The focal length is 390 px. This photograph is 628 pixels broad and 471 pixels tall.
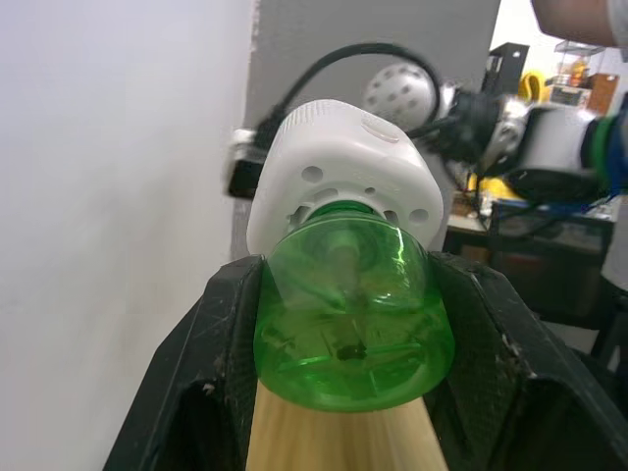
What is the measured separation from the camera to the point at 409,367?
83 mm

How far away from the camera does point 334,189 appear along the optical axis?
0.358 feet

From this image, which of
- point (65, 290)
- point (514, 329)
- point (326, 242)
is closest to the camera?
point (514, 329)

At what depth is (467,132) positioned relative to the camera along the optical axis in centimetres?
29.8

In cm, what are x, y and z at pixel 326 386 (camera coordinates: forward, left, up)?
(8.4, -0.3, -3.3)

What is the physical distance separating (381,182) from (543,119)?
26.0 centimetres

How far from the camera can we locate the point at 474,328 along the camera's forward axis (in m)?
0.07

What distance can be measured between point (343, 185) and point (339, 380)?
0.05 m

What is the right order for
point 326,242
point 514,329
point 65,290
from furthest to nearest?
point 65,290, point 326,242, point 514,329

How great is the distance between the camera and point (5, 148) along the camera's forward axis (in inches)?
7.72

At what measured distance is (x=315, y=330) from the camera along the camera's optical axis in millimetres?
81

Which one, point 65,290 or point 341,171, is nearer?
point 341,171

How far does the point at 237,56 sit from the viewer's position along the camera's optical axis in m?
0.57

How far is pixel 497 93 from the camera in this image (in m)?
0.31

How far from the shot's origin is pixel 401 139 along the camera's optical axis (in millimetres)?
121

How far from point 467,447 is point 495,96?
0.30 m

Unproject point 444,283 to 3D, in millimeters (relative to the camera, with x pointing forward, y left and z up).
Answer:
(85, -29, -11)

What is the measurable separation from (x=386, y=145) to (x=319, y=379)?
66mm

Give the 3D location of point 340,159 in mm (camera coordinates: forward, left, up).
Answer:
(105, -7, 21)

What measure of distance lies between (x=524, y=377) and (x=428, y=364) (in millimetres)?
26

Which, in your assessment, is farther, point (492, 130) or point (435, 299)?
point (492, 130)
